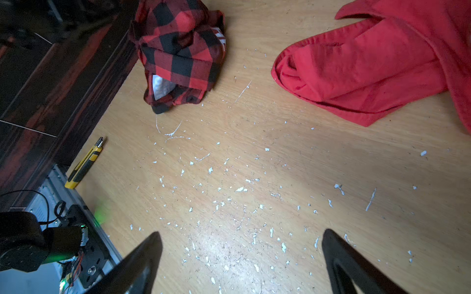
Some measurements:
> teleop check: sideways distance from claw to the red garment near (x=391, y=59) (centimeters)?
Around 19.7 cm to the right.
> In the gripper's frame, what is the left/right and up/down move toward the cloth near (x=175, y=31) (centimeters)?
Shift 11.7 cm to the left and 12.8 cm up.
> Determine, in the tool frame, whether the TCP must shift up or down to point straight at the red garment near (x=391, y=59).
It's up.
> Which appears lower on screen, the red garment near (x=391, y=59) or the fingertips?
In the image, the fingertips appear lower than the red garment near (x=391, y=59).
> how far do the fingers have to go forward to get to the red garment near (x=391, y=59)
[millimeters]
Around 166 mm forward.
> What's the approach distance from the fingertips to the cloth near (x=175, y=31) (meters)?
0.324 m in the pointing direction.
